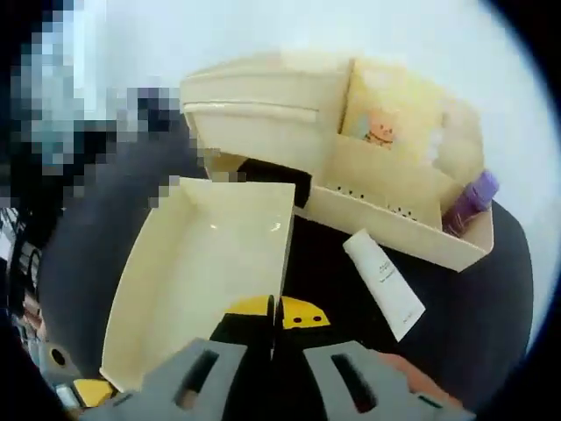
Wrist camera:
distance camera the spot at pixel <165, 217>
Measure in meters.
0.151 meters.
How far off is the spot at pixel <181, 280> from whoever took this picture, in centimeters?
14.6 centimeters.
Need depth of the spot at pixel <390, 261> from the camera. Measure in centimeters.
14.0 centimeters.
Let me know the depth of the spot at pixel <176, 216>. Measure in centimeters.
16.4 centimeters.
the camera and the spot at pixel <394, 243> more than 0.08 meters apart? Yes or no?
Yes.
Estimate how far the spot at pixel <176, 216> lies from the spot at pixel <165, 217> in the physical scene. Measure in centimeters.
1.4 centimeters.
